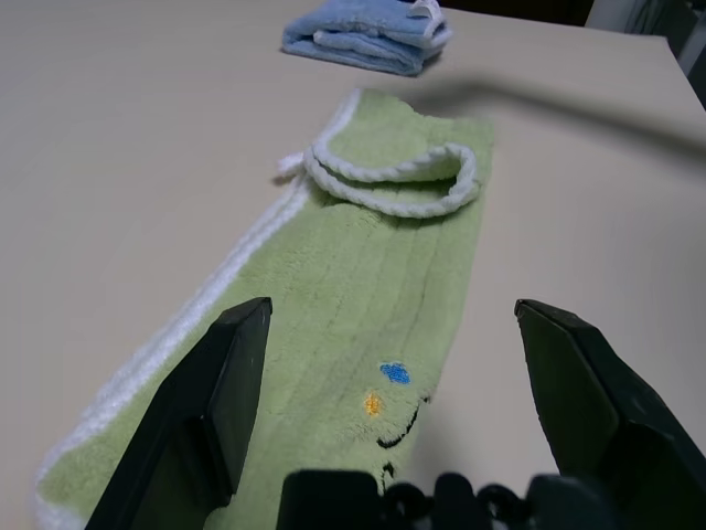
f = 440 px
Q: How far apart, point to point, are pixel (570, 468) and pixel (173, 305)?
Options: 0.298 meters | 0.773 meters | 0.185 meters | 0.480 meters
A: 0.185 meters
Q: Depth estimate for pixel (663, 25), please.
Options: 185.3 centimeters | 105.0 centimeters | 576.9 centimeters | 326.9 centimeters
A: 105.0 centimeters
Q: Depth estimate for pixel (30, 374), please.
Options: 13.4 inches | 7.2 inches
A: 7.2 inches
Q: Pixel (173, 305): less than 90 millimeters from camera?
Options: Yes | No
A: No
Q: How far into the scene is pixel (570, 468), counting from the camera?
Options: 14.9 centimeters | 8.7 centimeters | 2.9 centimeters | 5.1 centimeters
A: 8.7 centimeters
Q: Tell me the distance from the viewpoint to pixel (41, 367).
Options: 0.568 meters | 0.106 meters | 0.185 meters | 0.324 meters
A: 0.185 meters
